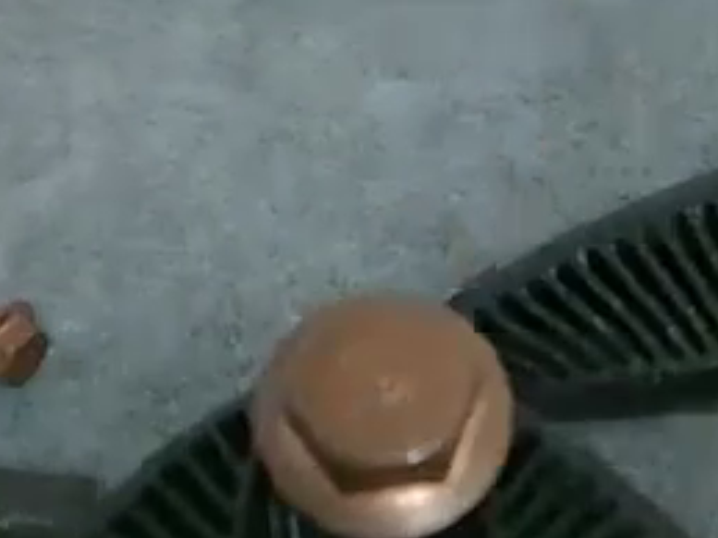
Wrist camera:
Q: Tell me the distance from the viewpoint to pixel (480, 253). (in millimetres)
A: 340 millimetres.
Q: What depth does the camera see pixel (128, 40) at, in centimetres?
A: Pixel (128, 40) sits about 35.9 centimetres away.
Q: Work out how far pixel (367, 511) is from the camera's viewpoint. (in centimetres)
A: It's roughly 10.3 centimetres from the lens.
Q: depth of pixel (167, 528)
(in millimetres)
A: The camera is 110 millimetres from pixel (167, 528).
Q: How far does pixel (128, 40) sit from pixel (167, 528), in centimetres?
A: Roughly 26.9 centimetres.
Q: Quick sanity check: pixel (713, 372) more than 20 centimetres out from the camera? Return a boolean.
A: false
